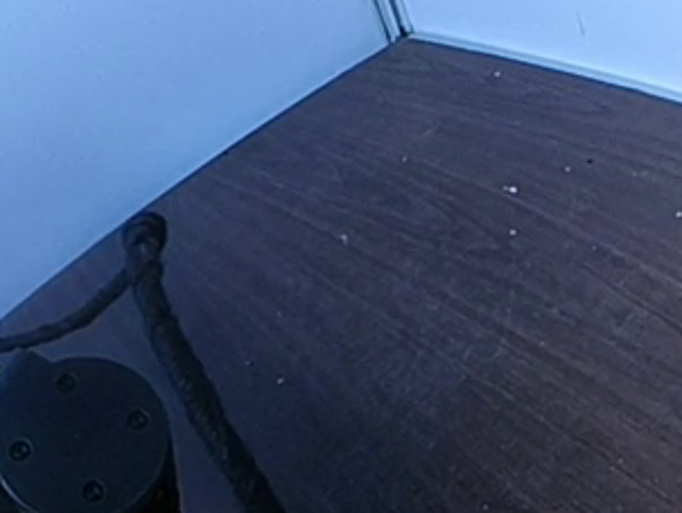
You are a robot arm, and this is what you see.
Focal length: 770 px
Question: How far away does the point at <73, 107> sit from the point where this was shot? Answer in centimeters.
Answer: about 79.9 cm

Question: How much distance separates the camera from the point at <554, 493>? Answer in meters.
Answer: about 0.379 m

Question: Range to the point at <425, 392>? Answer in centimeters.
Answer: about 47.0 cm

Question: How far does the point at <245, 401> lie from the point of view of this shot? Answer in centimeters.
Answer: about 52.5 cm

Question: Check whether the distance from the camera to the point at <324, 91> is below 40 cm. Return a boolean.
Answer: false

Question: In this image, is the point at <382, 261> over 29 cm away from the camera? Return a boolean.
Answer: true

